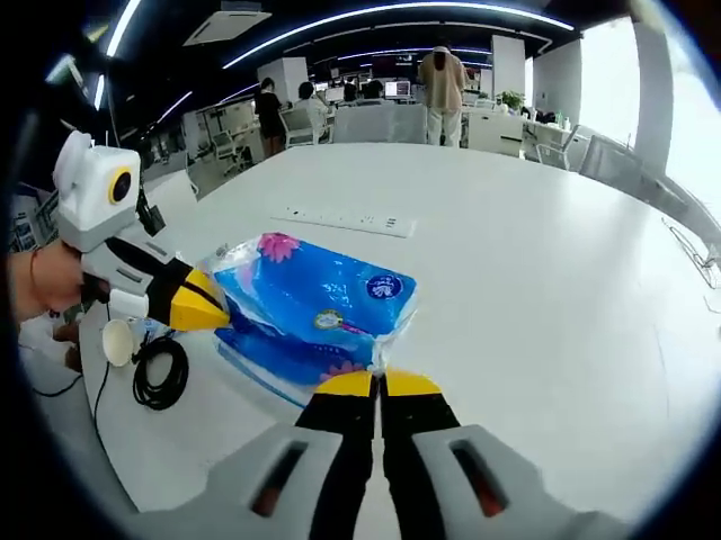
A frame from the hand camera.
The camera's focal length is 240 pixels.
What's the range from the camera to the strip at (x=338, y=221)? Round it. Roughly 16 inches.
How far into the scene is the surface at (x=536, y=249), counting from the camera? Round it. Roughly 12 inches.
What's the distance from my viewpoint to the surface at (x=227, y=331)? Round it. 6 inches, roughly.
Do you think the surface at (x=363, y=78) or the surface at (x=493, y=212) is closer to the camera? The surface at (x=493, y=212) is closest.
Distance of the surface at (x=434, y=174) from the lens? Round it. Approximately 22 inches.
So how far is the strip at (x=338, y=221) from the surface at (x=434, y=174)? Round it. I get 12 inches.
